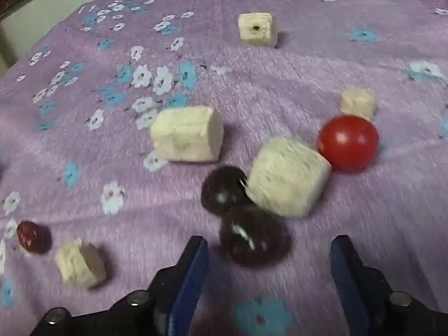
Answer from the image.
Prompt: Suppose a robot drags the red tomato located at (x=348, y=140) a little to the right. Relative to the image, is that toward the centre or away from the centre?
1) away from the centre
2) toward the centre
Response: 1)

Prompt: From the camera's spot, on which side of the red tomato located at (x=348, y=140) should I tell someone to look for the dark round fruit located at (x=222, y=192), right or left?
1) left
2) right
Response: 1)

